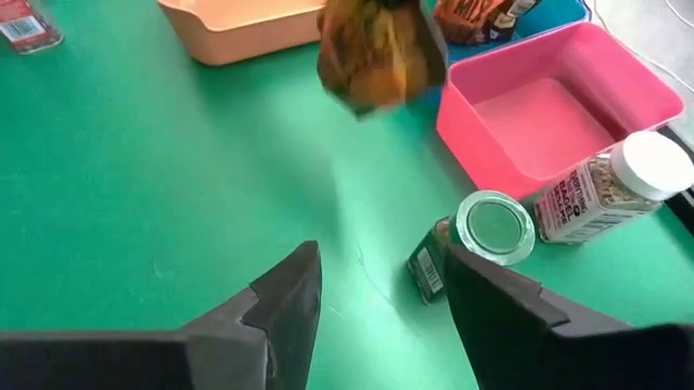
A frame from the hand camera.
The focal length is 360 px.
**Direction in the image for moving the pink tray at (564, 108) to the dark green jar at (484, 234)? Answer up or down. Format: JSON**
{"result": "down"}

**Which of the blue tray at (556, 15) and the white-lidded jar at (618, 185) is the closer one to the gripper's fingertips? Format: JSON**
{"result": "white-lidded jar"}

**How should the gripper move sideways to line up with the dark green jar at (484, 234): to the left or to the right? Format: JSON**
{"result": "right"}

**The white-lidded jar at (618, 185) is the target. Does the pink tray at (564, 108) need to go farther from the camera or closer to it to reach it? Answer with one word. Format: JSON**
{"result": "closer"}

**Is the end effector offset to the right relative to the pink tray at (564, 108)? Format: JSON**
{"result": false}

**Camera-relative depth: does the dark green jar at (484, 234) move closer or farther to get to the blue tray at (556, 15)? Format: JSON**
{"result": "farther"}

